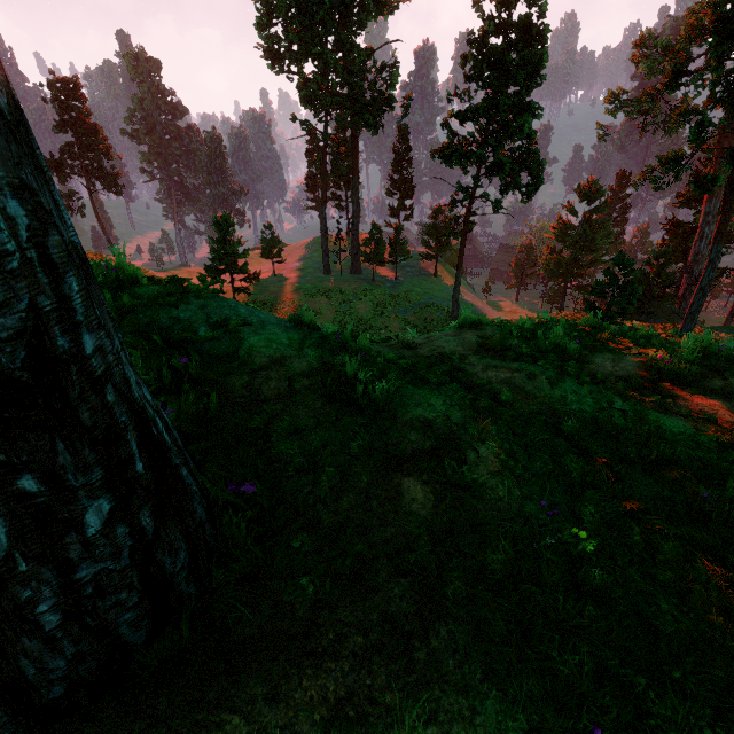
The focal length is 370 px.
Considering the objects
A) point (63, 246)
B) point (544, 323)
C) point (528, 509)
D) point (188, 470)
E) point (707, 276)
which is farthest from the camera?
point (707, 276)

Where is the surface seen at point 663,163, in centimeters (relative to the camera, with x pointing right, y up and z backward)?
(1435, 985, -1777)

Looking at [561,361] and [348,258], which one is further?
[348,258]

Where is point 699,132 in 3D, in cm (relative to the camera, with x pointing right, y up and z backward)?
(1511, 1067, -1670)

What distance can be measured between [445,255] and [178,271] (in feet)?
126

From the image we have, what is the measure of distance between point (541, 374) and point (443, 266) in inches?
2043

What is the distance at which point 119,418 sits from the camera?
1.57m

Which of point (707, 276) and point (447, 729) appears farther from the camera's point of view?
point (707, 276)

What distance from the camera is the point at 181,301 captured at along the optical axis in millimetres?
4684

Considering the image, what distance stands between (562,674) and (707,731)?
2.05 feet

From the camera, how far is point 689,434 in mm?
3971

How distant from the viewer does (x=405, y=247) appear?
4134 cm

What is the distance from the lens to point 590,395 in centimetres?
434

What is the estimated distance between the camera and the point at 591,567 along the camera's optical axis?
237cm

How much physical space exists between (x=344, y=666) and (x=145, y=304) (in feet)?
14.8

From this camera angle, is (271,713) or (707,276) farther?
(707,276)

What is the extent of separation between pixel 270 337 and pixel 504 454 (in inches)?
118

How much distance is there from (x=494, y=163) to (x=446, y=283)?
24104 millimetres

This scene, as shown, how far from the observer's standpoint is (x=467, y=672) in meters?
1.82

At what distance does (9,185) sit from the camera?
117cm

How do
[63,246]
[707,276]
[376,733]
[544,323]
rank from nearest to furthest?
[63,246], [376,733], [544,323], [707,276]

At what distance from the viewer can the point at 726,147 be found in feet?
59.1

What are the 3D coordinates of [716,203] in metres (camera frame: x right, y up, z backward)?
(32.50, 15.21, -34.16)
